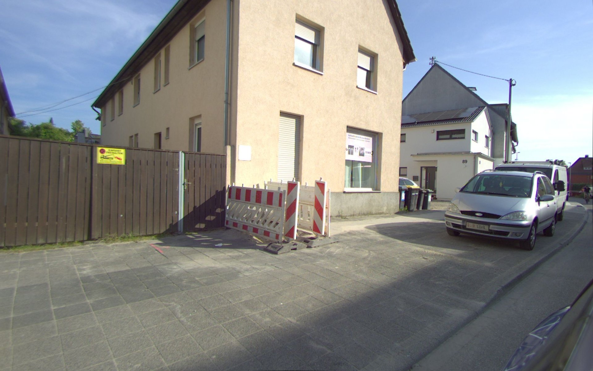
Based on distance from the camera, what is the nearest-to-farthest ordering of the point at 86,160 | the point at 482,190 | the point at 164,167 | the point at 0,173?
the point at 0,173 < the point at 86,160 < the point at 164,167 < the point at 482,190

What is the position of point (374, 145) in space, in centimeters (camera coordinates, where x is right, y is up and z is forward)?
(304, 129, 1139)

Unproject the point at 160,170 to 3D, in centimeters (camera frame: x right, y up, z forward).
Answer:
(-275, 23, 637)

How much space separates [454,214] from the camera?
23.6ft

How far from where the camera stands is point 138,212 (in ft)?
20.0

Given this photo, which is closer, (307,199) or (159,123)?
(307,199)

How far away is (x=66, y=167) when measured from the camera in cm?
533

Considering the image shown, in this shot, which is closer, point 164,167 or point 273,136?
point 164,167

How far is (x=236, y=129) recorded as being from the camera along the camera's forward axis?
7433 millimetres

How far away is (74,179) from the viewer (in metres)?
5.42

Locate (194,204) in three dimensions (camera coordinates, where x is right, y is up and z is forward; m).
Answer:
(-2.19, -0.48, 6.82)

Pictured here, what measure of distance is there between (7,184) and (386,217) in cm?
951

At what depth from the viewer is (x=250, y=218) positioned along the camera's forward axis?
7185 mm

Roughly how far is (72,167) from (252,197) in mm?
3301

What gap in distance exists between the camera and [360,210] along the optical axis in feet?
34.6

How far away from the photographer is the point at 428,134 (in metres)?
23.1

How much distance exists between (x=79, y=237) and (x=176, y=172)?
2074 millimetres

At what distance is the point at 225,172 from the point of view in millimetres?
7324

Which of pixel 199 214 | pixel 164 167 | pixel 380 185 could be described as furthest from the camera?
pixel 380 185

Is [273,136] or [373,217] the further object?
[373,217]

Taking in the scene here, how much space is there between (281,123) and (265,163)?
127cm

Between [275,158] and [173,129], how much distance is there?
15.4ft

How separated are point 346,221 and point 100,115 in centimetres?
2169
